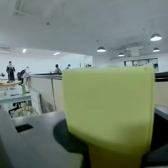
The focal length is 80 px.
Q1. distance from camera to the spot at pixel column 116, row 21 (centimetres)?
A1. Its depth is about 301.4 cm.

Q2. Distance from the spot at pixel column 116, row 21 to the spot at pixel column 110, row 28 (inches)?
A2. It's about 28.6 in.

